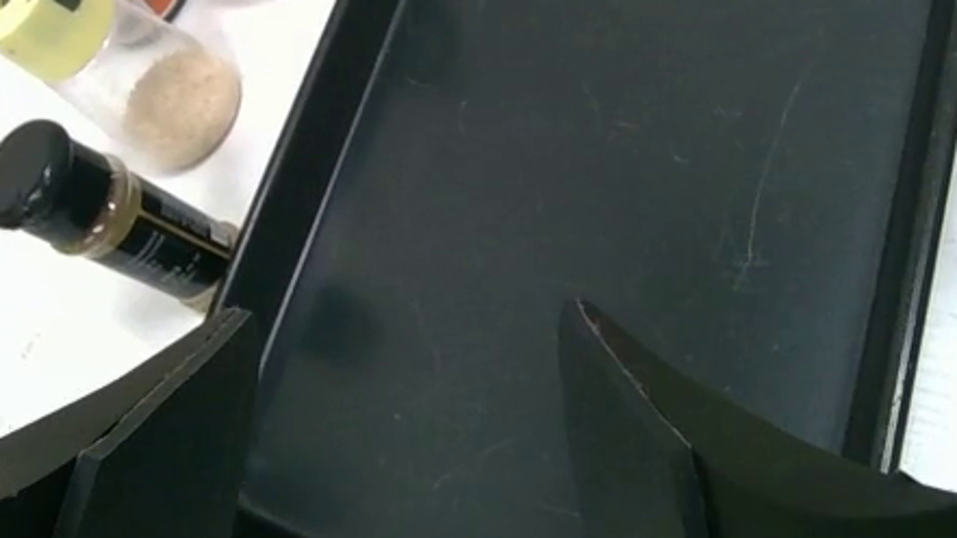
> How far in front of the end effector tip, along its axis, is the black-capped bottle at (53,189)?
0.110 metres
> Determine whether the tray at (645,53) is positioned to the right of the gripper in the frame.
yes
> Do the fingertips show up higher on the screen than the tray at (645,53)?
no
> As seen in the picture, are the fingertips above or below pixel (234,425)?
above
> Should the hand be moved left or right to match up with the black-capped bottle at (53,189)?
left
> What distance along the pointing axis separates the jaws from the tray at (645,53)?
0.162 metres
